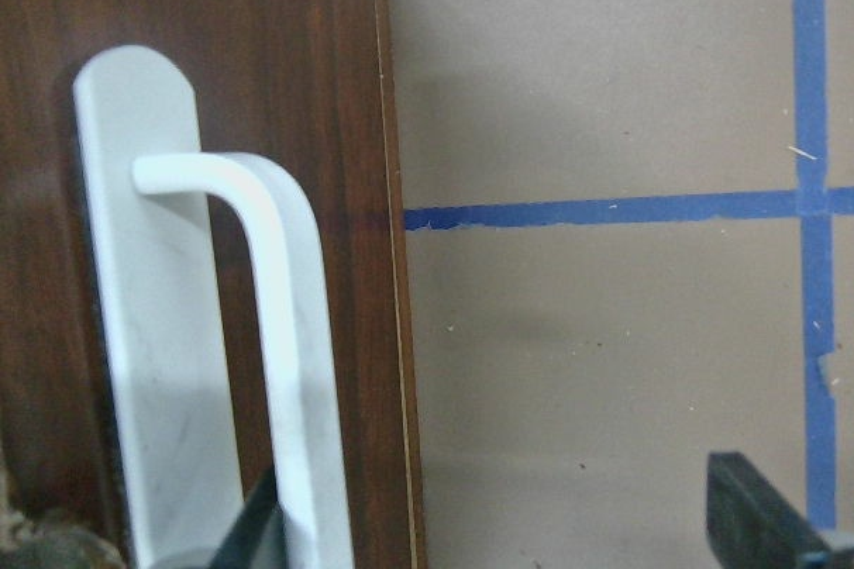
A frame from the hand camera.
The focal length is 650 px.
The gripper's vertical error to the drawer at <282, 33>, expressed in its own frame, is 11.6 cm up.
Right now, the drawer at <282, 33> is 14.4 cm from the gripper tips.
